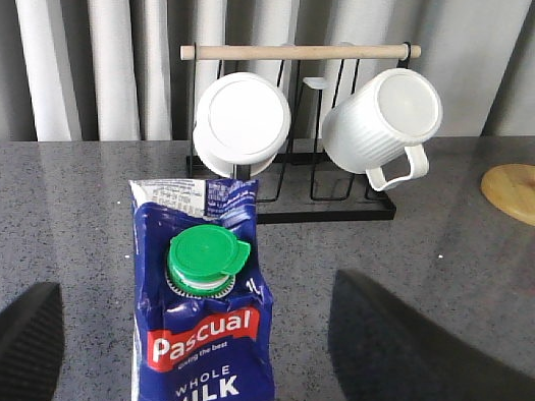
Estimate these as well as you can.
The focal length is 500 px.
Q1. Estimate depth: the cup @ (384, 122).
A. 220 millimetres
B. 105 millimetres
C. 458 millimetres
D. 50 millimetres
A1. C.

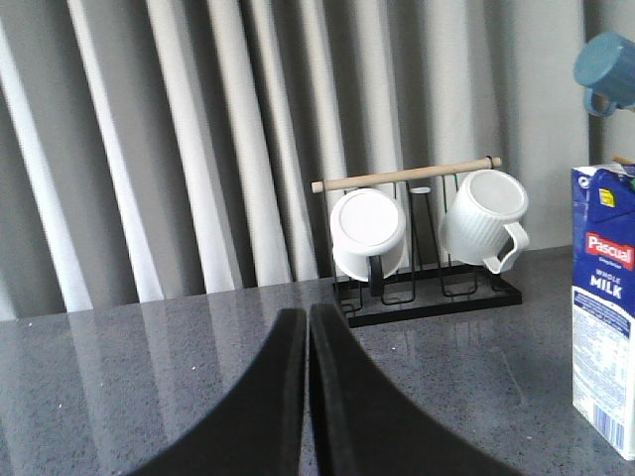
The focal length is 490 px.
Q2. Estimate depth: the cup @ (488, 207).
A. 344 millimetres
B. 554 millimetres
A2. B.

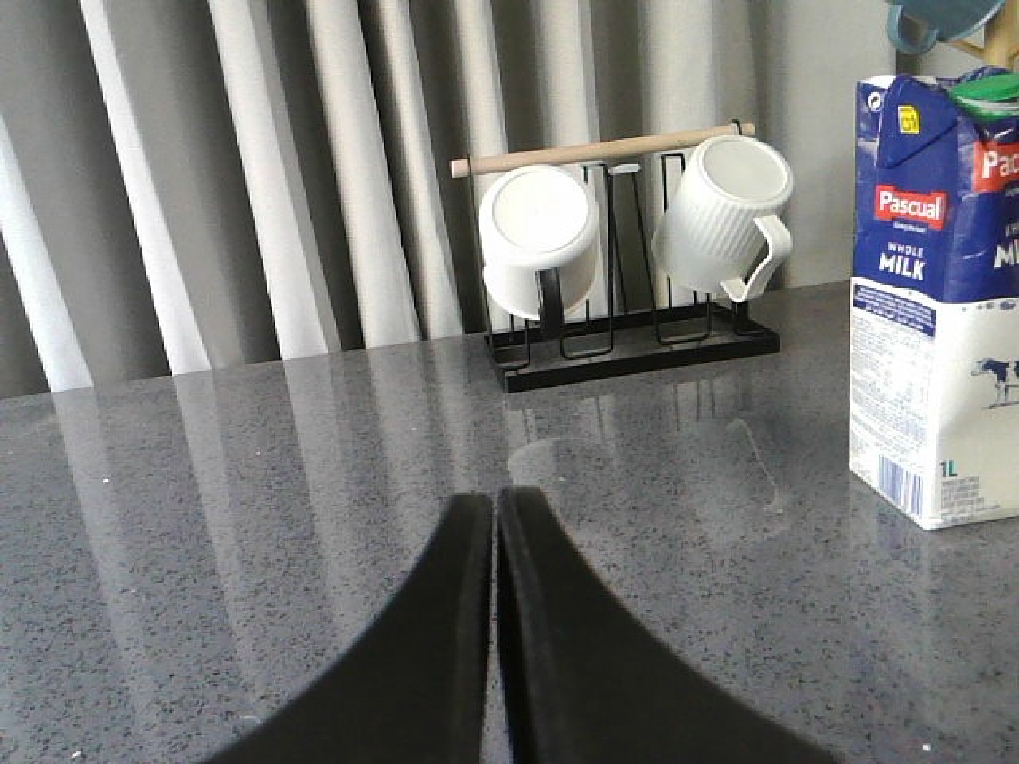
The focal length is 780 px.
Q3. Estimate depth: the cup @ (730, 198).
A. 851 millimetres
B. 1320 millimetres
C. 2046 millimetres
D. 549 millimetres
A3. D.

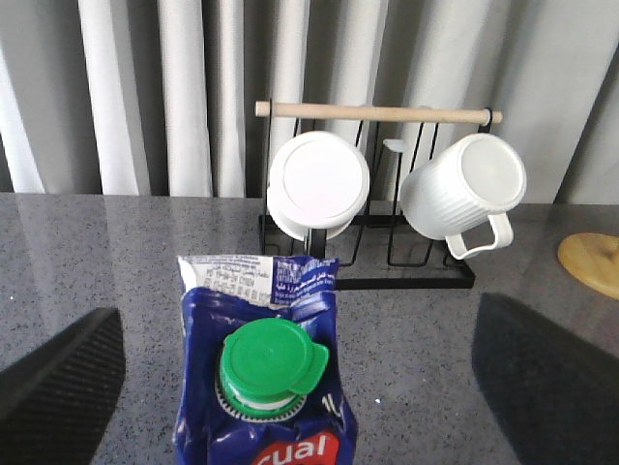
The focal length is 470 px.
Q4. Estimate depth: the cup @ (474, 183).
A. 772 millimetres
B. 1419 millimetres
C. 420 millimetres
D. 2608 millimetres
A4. C.

